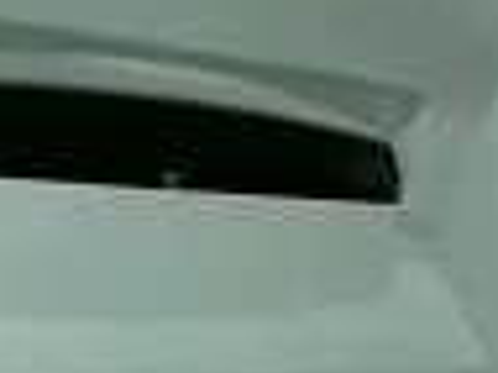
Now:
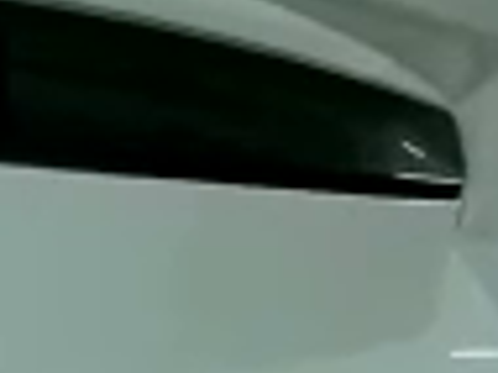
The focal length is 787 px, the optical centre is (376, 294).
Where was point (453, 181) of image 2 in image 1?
[393, 190]
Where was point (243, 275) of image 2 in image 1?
[250, 253]
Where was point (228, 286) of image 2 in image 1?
[240, 260]
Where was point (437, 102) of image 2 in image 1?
[378, 138]
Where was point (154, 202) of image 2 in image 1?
[189, 206]
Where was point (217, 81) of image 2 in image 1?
[225, 133]
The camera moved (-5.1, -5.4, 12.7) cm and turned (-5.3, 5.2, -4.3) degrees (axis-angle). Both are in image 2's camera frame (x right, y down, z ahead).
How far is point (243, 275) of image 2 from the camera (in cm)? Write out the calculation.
In image 1: (250, 253)
Lens distortion: small
Corrected for the turn = (250, 253) rotated by (5.3, -5.2, 4.3) degrees = (180, 166)
Shift in y = 166 - 275 = -109 px
Pixels from centre = 166 - 294 = -128 px
Depth = (focal length × move down - pixels from centre × move ahead) / shift = (787 × (-5.4) - (-128) × 12.7) / (-109) = (-4249.8 - (-1625.6)) / (-109) = -2624.2 / (-109) = 24.1 cm
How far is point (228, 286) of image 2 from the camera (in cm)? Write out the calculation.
In image 1: (240, 260)
Lens distortion: small
Corrected for the turn = (240, 260) rotated by (5.3, -5.2, 4.3) degrees = (169, 172)
Shift in y = 172 - 286 = -114 px
Pixels from centre = 172 - 294 = -122 px
Depth = (focal length × move down - pixels from centre × move ahead) / shift = (787 × (-5.4) - (-122) × 12.7) / (-114) = (-4249.8 - (-1549.4)) / (-114) = -2700.4 / (-114) = 23.7 cm
